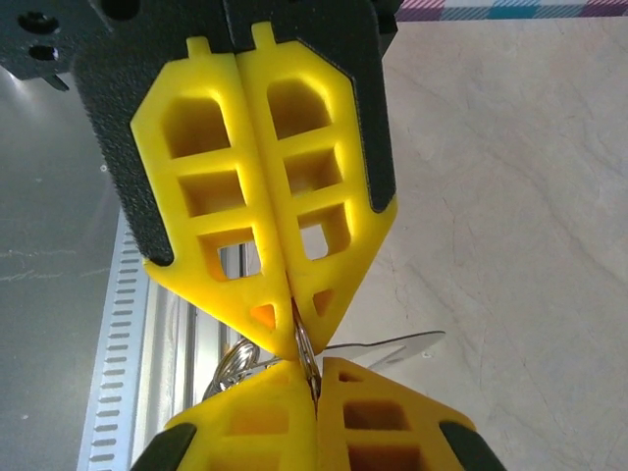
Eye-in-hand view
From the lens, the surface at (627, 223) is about 17.3 in away.
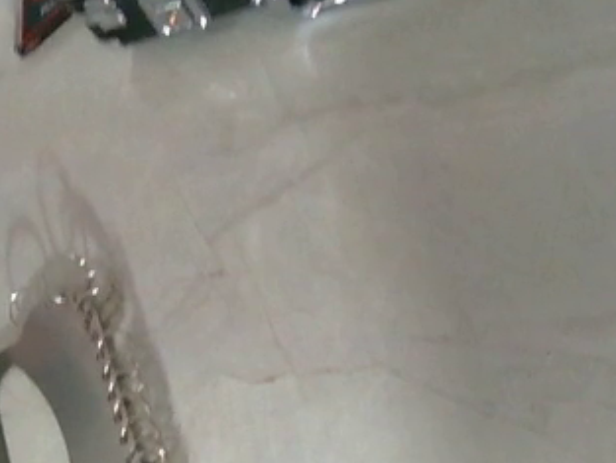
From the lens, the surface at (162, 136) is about 15.0 in away.
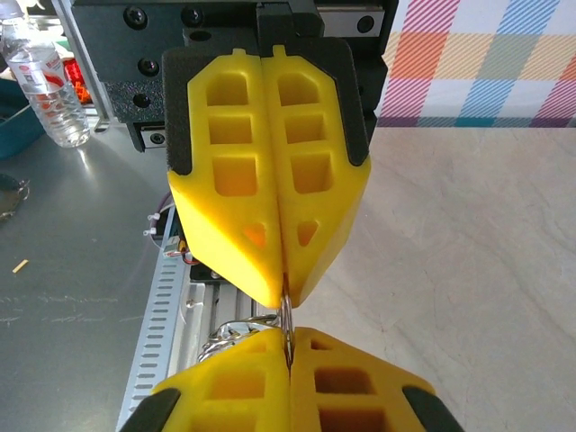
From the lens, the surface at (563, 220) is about 21.8 in away.
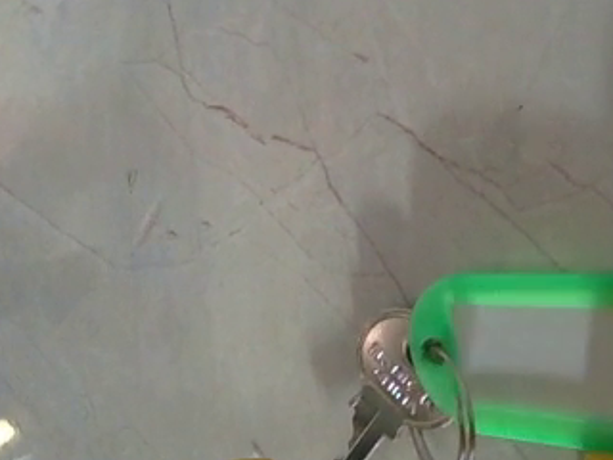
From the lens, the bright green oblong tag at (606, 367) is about 3.4 in away.
